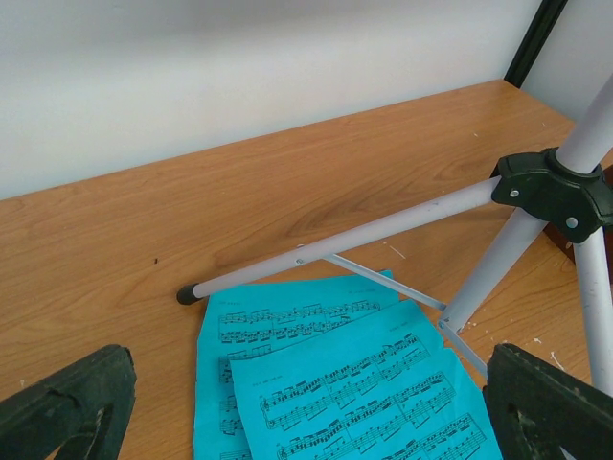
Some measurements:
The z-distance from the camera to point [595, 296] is 19.2 centimetres.
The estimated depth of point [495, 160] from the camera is 57.9 centimetres.
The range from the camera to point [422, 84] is 68.6 centimetres.
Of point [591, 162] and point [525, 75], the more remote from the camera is point [525, 75].
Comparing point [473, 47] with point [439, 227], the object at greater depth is point [473, 47].
